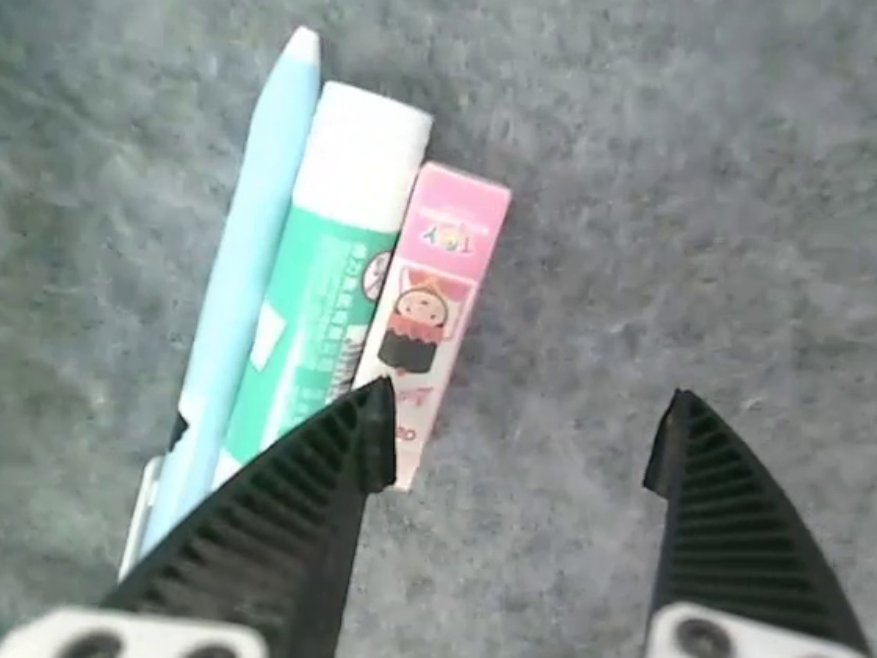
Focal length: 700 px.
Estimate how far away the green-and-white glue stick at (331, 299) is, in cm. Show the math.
True size ≈ 2.0 cm
Edges: (270, 280), (373, 313)
Size in pixels = √((373 - 270)² + (313 - 280)²) = 108 px
Depth = focal length × true size / size in pixels = 700 × 2.0 / 108 = 13.0 cm
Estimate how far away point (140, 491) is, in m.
0.14
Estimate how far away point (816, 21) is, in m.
0.14
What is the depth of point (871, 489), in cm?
15.7
